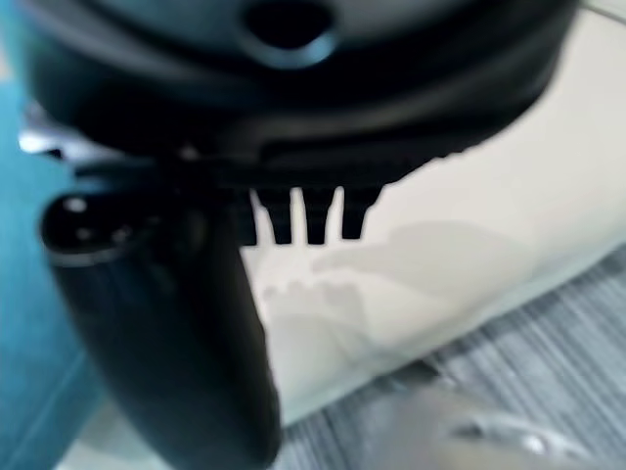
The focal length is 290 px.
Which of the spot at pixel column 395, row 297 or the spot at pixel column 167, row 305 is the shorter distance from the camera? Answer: spot at pixel column 167, row 305
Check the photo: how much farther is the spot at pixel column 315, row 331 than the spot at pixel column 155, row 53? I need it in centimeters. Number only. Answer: 22.1
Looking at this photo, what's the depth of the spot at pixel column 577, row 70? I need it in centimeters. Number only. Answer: 24.2
